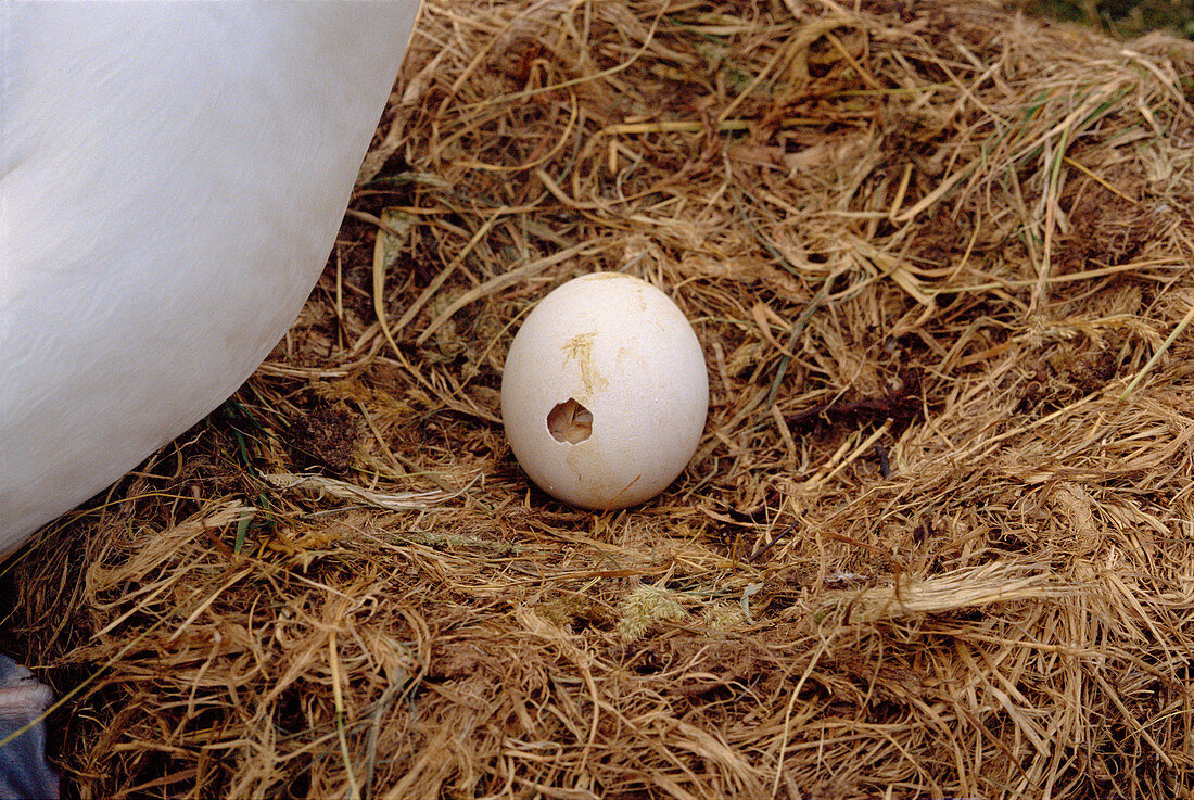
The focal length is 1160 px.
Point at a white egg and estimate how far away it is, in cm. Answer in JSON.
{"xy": [605, 392], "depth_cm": 39.6}
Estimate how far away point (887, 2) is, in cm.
54.4
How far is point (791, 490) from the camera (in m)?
0.43
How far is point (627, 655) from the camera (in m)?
0.35
